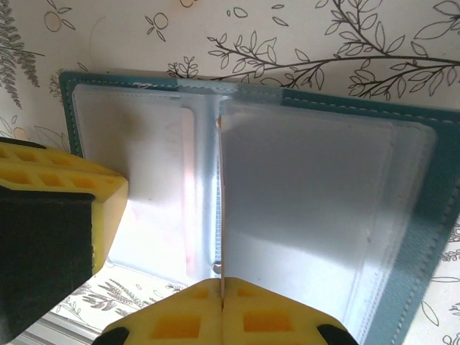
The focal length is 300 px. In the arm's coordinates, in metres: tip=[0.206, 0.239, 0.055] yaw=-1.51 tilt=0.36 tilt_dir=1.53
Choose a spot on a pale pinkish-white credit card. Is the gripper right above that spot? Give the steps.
Pale pinkish-white credit card: at (222, 201)
Where the gripper would land: (254, 222)
Error right in the image ≈ -0.014 m
Error up in the image ≈ 0.009 m
Image right, in the arm's axes = (cos(yaw), sin(yaw)) = (cos(-1.51), sin(-1.51)) = (0.061, -0.998)
Image up, in the arm's axes = (-sin(yaw), cos(yaw)) = (0.998, 0.061)
Move = error right · image right + error up · image up = -0.014 · (0.061, -0.998) + 0.009 · (0.998, 0.061) = (0.008, 0.015) m
Goal = tip + move = (0.206, 0.239) + (0.008, 0.015) = (0.214, 0.254) m
Length of the move = √(0.008² + 0.015²) = 0.017 m
Lined up (within 0.02 m)? 0.017 < 0.02, so yes
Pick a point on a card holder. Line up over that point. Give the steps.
Card holder: at (422, 247)
Where the gripper would land: (254, 222)
Error right in the image ≈ 0.065 m
Error up in the image ≈ -0.001 m
Image right, in the arm's axes = (cos(yaw), sin(yaw)) = (cos(-1.51), sin(-1.51)) = (0.061, -0.998)
Image up, in the arm's axes = (-sin(yaw), cos(yaw)) = (0.998, 0.061)
Move = error right · image right + error up · image up = 0.065 · (0.061, -0.998) + (-0.001) · (0.998, 0.061) = (0.003, -0.065) m
Goal = tip + move = (0.206, 0.239) + (0.003, -0.065) = (0.209, 0.174) m
Length of the move = √(0.003² + (-0.065)²) = 0.065 m
Already lined up (within 0.02 m)? 0.065 ≥ 0.02, so no
